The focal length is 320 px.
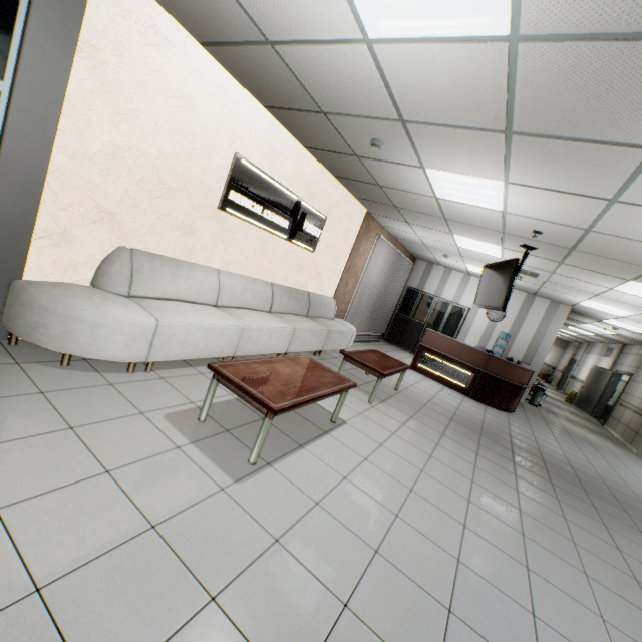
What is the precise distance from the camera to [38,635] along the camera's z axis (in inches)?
46.5

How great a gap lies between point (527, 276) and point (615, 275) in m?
2.32

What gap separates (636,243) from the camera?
3.92 metres

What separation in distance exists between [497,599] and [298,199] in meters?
5.29

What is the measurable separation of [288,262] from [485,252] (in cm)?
448

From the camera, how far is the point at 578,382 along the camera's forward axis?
1727 cm

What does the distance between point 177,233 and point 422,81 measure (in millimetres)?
3014

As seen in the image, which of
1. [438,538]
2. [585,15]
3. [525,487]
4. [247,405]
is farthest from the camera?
[525,487]

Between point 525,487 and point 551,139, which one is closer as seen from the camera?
point 551,139

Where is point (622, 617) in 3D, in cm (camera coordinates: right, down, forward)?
(229, 225, 243)

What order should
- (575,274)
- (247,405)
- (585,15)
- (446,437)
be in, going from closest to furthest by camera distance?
(585,15)
(247,405)
(446,437)
(575,274)

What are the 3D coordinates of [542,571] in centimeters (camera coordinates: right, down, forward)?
(179, 203, 260)

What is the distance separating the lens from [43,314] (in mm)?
2689

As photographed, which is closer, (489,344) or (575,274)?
(575,274)

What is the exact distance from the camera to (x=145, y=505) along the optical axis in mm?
1853

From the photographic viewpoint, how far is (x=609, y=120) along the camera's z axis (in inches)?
88.1

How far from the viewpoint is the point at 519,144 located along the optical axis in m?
2.89

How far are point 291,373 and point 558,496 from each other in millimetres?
3931

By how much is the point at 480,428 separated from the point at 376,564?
454 cm

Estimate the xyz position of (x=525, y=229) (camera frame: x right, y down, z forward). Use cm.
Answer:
(310, -139, 487)

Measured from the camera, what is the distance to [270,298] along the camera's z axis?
5.43 meters

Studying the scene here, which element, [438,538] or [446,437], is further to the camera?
[446,437]

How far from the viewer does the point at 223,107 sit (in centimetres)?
376
